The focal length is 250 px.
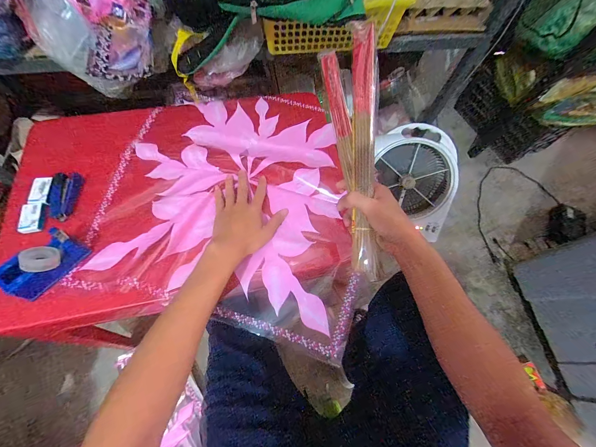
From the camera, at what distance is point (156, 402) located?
274mm

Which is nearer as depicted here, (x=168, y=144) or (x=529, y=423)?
(x=529, y=423)

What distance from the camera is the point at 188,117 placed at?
21.95 inches

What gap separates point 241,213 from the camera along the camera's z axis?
1.418 feet

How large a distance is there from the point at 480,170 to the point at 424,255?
1.069 metres

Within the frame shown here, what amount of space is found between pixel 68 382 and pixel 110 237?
67.0cm

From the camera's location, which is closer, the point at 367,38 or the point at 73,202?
the point at 367,38

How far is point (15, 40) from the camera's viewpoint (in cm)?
49.9

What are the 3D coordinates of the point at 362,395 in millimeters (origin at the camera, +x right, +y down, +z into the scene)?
(117, 311, 459)

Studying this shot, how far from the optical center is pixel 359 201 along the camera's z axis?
37.2 centimetres

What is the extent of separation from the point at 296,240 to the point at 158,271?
0.236 meters

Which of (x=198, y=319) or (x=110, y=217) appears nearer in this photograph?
(x=198, y=319)

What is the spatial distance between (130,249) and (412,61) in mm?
992

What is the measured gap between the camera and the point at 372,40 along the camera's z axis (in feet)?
1.230

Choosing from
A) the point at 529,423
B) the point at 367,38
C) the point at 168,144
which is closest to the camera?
the point at 529,423

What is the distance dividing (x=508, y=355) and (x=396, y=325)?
0.514ft

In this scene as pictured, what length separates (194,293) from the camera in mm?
332

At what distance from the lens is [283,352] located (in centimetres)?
52.1

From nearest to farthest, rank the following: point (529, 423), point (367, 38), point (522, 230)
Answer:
point (529, 423)
point (367, 38)
point (522, 230)

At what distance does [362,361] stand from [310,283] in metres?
0.187

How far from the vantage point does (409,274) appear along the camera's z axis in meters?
0.371

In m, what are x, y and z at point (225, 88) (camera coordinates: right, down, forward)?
(-0.169, -0.316, 0.590)

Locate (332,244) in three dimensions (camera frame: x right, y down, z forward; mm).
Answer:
(62, 38, 455)
